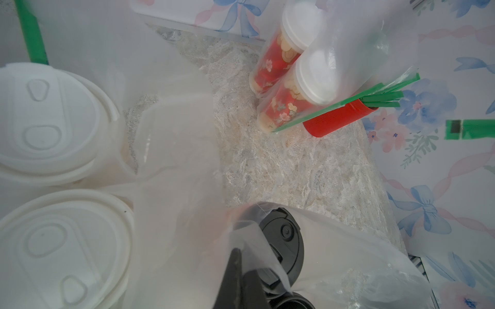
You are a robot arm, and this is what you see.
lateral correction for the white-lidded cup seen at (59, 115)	left
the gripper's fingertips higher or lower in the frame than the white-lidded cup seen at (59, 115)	lower
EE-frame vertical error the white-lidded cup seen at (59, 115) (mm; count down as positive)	-56
